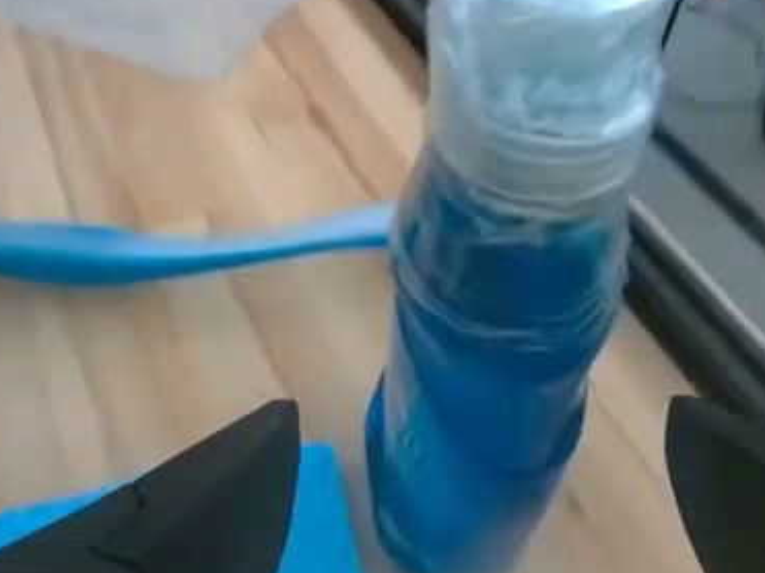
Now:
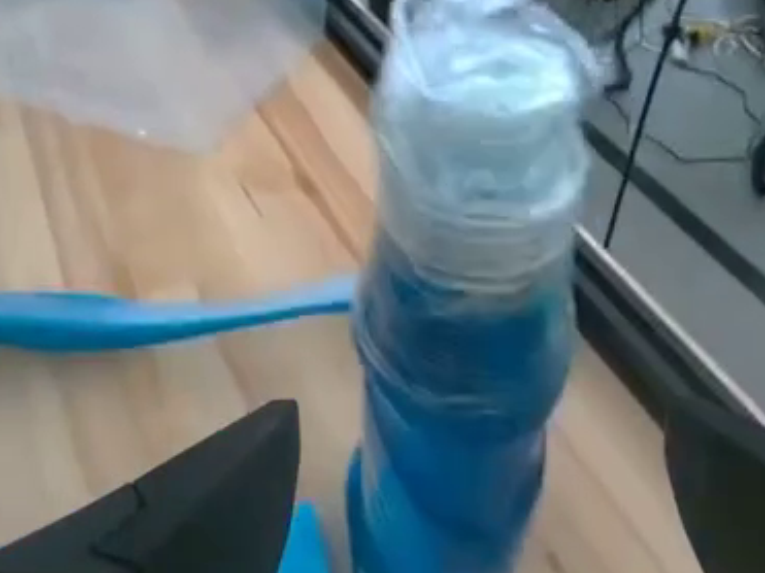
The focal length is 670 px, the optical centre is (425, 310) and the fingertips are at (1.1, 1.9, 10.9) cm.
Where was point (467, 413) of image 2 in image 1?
[513, 348]
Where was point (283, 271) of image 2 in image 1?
[296, 205]
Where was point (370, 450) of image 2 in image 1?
[398, 384]
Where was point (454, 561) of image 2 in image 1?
[484, 501]
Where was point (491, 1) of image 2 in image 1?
out of view
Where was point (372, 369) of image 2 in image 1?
[410, 300]
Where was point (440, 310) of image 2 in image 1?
[492, 237]
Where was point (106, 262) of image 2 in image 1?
[112, 193]
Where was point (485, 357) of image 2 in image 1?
[538, 289]
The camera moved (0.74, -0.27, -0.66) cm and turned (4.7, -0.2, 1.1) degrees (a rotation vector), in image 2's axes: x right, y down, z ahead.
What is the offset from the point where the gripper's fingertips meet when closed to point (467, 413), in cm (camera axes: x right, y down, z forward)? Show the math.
In image 1: (513, 348)
Lens distortion: small
Corrected for the turn = (513, 348) rotated by (-4.7, 0.2, -1.1) degrees = (517, 402)
Parallax in x = 517 - 467 = 50 px
Pixels from centre = 517 - 425 = 92 px
Depth = (focal length * move right - pixels from centre * move ahead) / parallax = (670 * 0.74 - 92 * (-0.66)) / 50 = (495.8 - (-60.72)) / 50 = 556.52 / 50 = 11.1 cm
Right of the camera = (x - centre x) * depth / focal length = (467 - 425) * 11.1 / 670 = 0.7 cm
Down from the camera = (y - centre y) * depth / focal length = (413 - 310) * 11.1 / 670 = 1.7 cm
Offset = (right, down, depth) - fingertips = (0.7, 1.7, 11.1) - (1.1, 1.9, 10.9) = (-0.4, -0.2, 0.2) cm
Between the fingers? yes
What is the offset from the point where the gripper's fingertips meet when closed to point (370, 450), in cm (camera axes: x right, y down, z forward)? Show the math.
In image 1: (398, 384)
Lens distortion: small
Corrected for the turn = (398, 384) rotated by (-4.7, 0.2, -1.1) degrees = (402, 441)
Parallax in x = 402 - 370 = 32 px
Pixels from centre = 402 - 425 = -23 px
Depth = (focal length * move right - pixels from centre * move ahead) / parallax = (670 * 0.74 - (-23) * (-0.66)) / 32 = (495.8 - 15.18) / 32 = 480.62 / 32 = 15.0 cm
Right of the camera = (x - centre x) * depth / focal length = (370 - 425) * 15.0 / 670 = -1.2 cm
Down from the camera = (y - centre y) * depth / focal length = (450 - 310) * 15.0 / 670 = 3.1 cm
Offset = (right, down, depth) - fingertips = (-1.2, 3.1, 15.0) - (1.1, 1.9, 10.9) = (-2.3, 1.2, 4.1) cm
Between the fingers? no
